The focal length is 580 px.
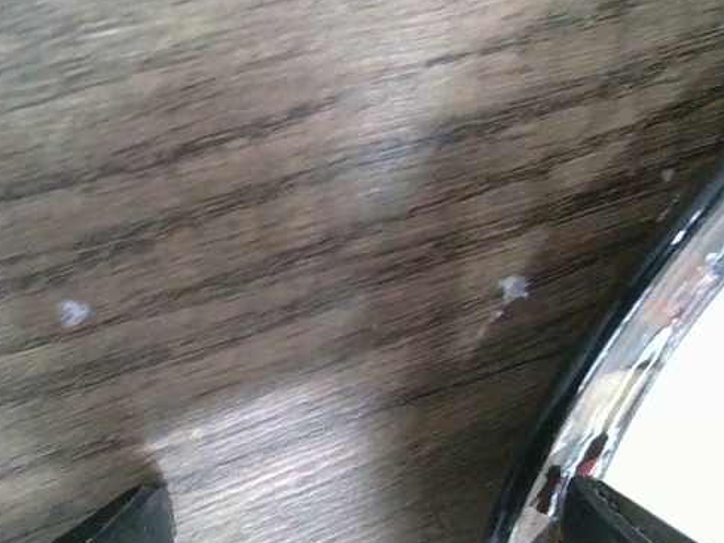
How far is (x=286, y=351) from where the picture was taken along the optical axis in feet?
0.297

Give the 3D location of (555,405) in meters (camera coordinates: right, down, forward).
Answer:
(0.026, 0.018, 0.078)

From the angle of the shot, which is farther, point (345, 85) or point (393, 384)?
point (393, 384)

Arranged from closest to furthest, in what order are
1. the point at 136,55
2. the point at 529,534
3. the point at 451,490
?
the point at 136,55 → the point at 529,534 → the point at 451,490

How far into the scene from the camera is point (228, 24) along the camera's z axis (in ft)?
0.233

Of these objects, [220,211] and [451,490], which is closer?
[220,211]

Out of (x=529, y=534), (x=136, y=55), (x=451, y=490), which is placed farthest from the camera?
(x=451, y=490)

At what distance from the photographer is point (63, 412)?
0.083m

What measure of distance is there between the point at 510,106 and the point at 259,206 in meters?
0.040

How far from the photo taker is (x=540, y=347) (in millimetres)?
107

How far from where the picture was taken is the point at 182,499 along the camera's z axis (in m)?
0.095

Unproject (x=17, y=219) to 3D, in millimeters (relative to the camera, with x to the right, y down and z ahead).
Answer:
(-42, -6, 71)

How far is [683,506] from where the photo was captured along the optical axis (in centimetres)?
13.1

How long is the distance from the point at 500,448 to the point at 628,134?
0.063 m

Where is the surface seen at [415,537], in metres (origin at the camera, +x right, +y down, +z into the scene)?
(0.011, 0.055, 0.117)

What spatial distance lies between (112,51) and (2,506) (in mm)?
68

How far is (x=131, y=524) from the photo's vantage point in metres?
0.077

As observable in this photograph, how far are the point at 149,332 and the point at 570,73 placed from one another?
0.072 metres

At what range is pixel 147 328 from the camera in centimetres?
8.2

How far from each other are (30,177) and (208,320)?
0.029 metres

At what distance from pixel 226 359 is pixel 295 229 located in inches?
0.88

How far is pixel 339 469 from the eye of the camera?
0.103 m

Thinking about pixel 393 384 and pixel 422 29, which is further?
pixel 393 384
